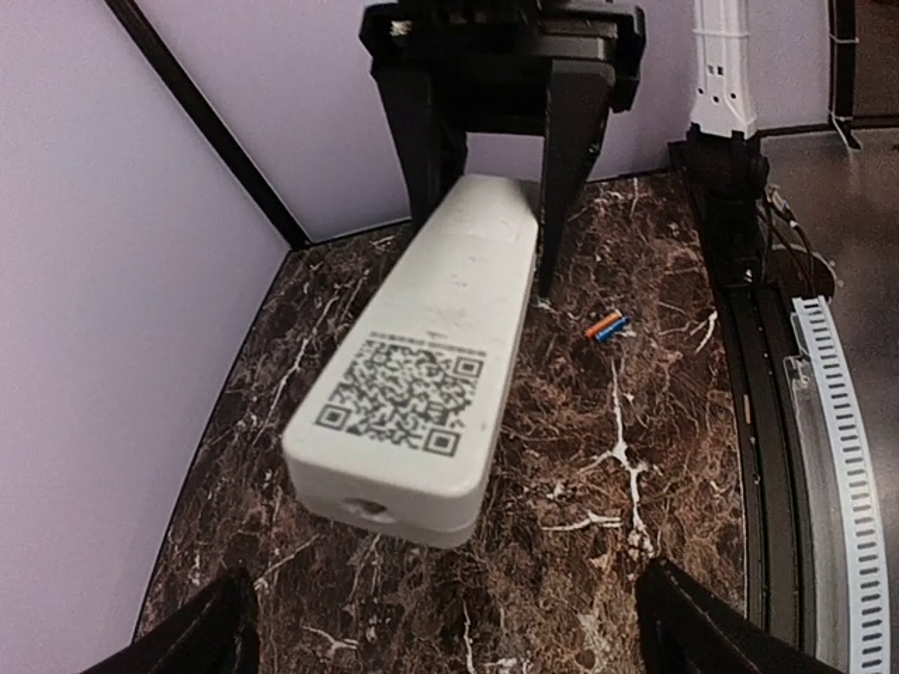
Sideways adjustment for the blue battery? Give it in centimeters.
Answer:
Right 19.0 cm.
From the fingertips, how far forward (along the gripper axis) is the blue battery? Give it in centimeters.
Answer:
39.4 cm.
